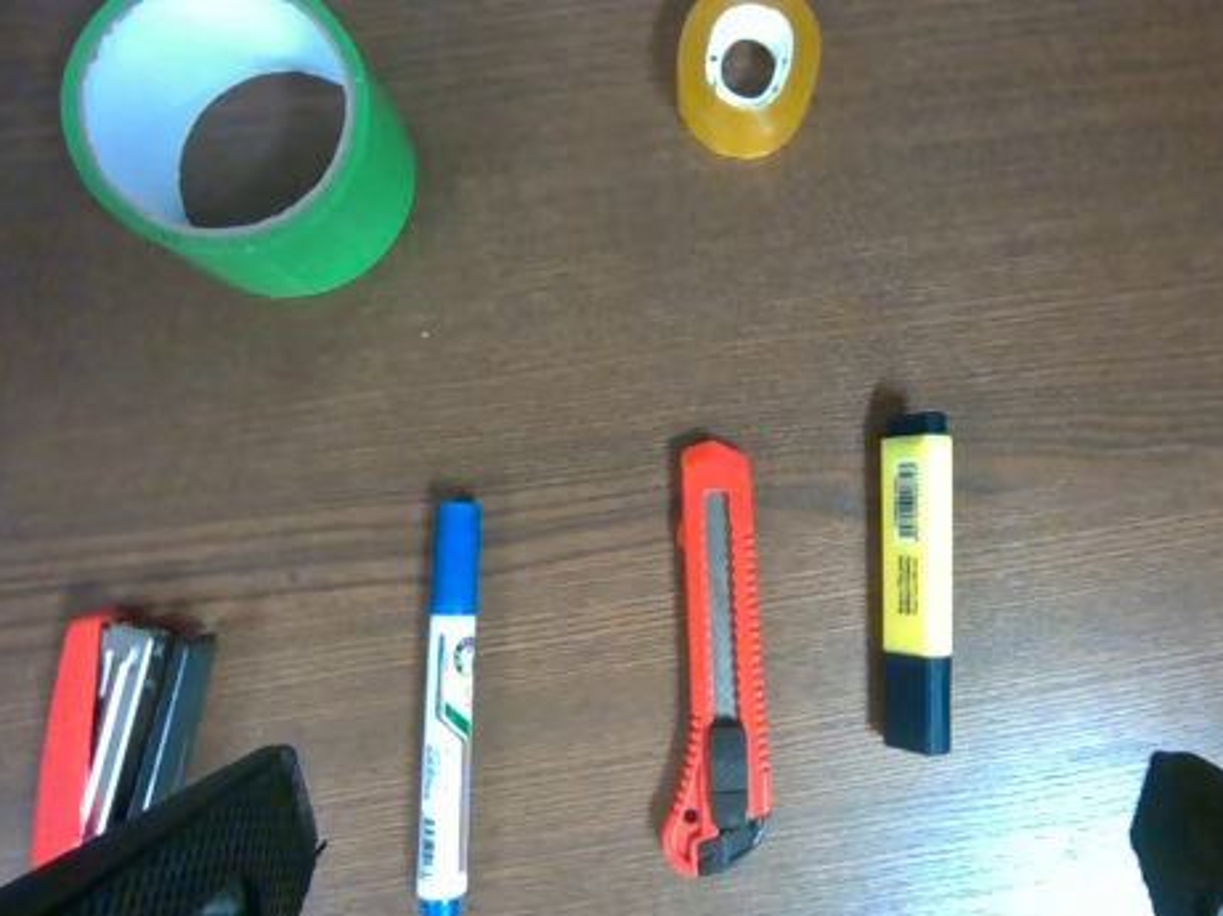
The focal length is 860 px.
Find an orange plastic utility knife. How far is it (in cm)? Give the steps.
Position in the image: (722, 808)
Endpoints: (715, 870), (735, 449)
Apparent size = √((735 - 715)² + (870 - 449)²) = 421 px
True size ≈ 14.4 cm
Distance from the camera = focal length · true size / apparent size = 860 · 14.4 / 421 = 29.4 cm
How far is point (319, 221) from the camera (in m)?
0.264
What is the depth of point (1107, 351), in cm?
32.6
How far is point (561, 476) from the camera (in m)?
0.307
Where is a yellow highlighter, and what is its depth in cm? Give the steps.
Position in the image: (916, 463)
Endpoints: (916, 415), (916, 750)
Apparent size = 750 - 415 = 335 px
True size ≈ 11.5 cm
Distance from the camera = focal length · true size / apparent size = 860 · 11.5 / 335 = 29.5 cm
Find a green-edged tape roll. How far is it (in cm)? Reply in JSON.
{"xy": [168, 51], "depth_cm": 27.6}
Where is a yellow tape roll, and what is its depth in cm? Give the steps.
Position in the image: (746, 120)
Endpoints: (677, 79), (813, 79)
Apparent size = 813 - 677 = 136 px
True size ≈ 4.8 cm
Distance from the camera = focal length · true size / apparent size = 860 · 4.8 / 136 = 30.4 cm
